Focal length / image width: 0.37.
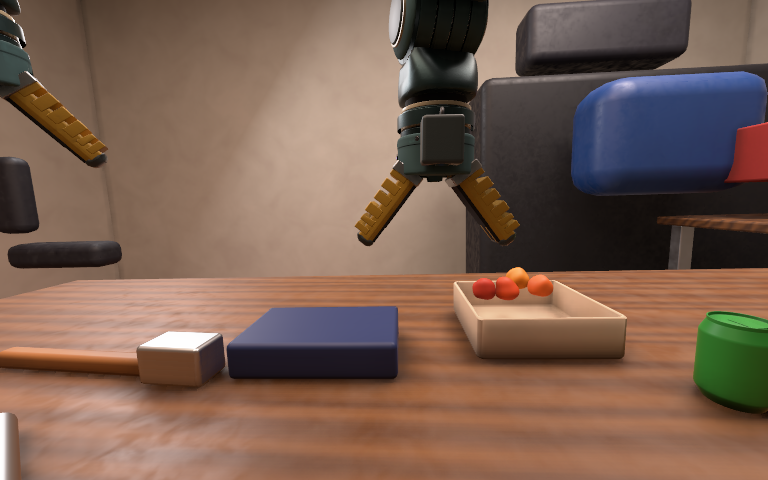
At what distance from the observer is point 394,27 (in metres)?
0.254

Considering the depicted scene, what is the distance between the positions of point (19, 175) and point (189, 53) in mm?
1878

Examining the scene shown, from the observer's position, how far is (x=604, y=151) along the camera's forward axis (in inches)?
52.77

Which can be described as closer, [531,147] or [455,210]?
[531,147]

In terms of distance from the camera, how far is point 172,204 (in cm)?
306.6

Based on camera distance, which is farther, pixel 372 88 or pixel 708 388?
pixel 372 88

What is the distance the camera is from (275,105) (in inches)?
113.84

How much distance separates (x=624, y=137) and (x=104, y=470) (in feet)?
5.750

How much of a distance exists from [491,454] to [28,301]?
111.8 centimetres

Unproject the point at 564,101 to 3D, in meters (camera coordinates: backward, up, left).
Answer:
(-1.689, 0.772, -1.006)

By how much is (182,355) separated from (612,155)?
64.75 inches

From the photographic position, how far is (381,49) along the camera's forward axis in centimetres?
278.0

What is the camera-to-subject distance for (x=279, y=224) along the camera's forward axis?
9.957 ft

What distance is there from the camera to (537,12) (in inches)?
71.47

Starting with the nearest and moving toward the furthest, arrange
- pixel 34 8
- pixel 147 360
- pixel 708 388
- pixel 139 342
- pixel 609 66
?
pixel 708 388 → pixel 147 360 → pixel 139 342 → pixel 609 66 → pixel 34 8

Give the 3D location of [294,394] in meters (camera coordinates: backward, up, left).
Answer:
(-0.359, -0.183, 0.106)

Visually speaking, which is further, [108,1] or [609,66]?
[108,1]

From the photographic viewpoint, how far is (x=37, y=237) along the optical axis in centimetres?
248.1

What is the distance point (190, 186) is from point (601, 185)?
337.4 centimetres

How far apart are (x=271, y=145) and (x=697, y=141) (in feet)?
9.749

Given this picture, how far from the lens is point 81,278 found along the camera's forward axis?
9.235 ft

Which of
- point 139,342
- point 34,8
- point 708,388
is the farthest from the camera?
point 34,8

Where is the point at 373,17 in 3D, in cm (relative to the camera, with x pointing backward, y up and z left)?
(-274.9, 201.8, 9.5)
